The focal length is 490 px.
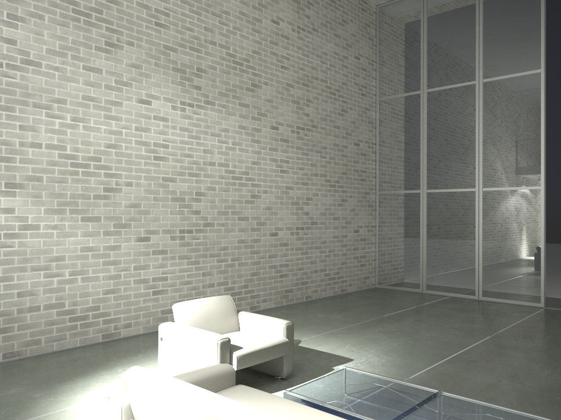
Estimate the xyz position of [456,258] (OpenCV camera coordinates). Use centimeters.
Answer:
(330, 91, 911)

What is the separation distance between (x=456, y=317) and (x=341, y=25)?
5784mm

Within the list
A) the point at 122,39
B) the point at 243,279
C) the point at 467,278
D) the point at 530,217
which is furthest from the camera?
the point at 467,278

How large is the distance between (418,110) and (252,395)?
7.95 meters

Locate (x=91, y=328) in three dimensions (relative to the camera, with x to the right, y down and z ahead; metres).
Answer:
(-2.20, 1.38, 5.65)

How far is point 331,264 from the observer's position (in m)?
9.13

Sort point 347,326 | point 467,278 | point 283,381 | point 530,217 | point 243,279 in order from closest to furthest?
point 283,381
point 347,326
point 243,279
point 530,217
point 467,278

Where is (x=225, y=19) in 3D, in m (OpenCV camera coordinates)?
(-0.81, -2.83, 7.20)

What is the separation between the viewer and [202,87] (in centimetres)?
688

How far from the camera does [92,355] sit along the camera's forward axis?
5.23 metres

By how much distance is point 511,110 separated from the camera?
8482mm

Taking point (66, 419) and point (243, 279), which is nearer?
point (66, 419)

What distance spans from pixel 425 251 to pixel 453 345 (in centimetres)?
395

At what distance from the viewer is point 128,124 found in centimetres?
601

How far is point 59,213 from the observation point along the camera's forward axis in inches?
212

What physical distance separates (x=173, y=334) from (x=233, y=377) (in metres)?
1.24

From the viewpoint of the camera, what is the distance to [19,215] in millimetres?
5078

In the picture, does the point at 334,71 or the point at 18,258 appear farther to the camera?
the point at 334,71

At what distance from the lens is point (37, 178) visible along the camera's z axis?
5.21m

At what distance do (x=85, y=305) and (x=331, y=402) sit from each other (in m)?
3.48

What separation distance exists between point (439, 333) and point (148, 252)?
3.90 m

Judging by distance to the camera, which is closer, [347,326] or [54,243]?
[54,243]

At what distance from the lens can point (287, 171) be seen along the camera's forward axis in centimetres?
822
